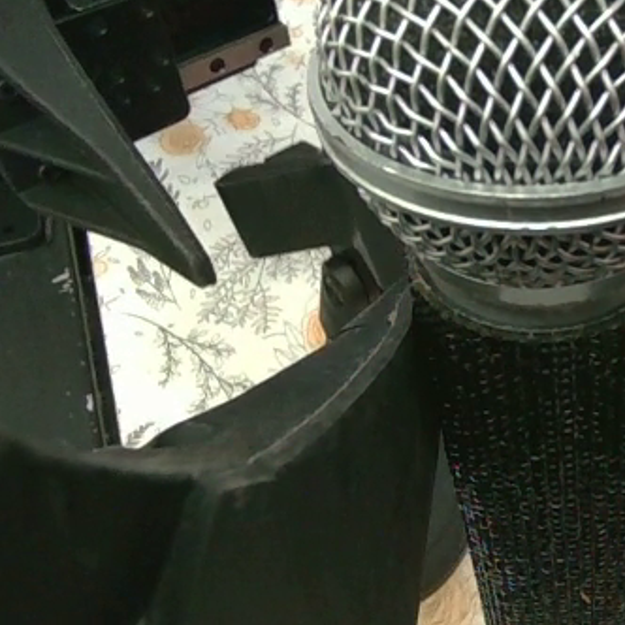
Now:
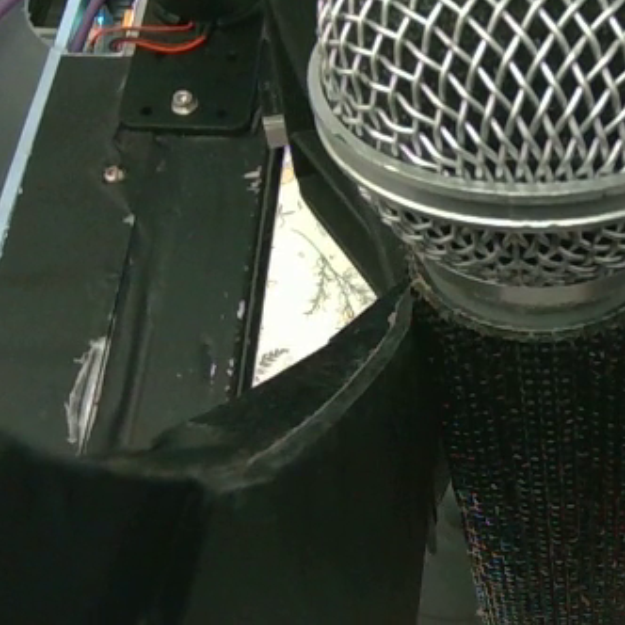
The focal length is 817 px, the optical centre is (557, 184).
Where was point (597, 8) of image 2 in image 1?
moved
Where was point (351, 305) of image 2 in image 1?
[206, 362]
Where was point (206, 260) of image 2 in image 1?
[35, 369]
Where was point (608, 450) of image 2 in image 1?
on the gripper
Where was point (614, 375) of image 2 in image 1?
on the gripper
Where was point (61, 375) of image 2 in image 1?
out of view
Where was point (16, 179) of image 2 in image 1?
out of view
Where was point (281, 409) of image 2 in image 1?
on the gripper
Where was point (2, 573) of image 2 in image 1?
on the gripper
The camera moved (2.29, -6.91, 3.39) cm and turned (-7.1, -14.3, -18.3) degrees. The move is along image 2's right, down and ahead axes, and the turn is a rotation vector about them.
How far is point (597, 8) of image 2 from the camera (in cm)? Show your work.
Same point in image 1: it moved, so can't triangulate
Estimated depth: about 7.8 cm
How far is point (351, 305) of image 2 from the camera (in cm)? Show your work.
Same point in image 1: (206, 362)
Lens distortion: small
Corrected for the turn = (206, 362) rotated by (7.1, 14.3, 18.3) degrees = (409, 172)
Disparity in y = 172 - 305 = -133 px
Pixels from centre = 172 - 184 = -12 px
Depth = (focal length * move down - pixels from centre * move ahead) / disparity = (817 * (-6.91) - (-12) * 3.39) / (-133) = (-5645.47 - (-40.68)) / (-133) = -5604.79 / (-133) = 42.1 cm
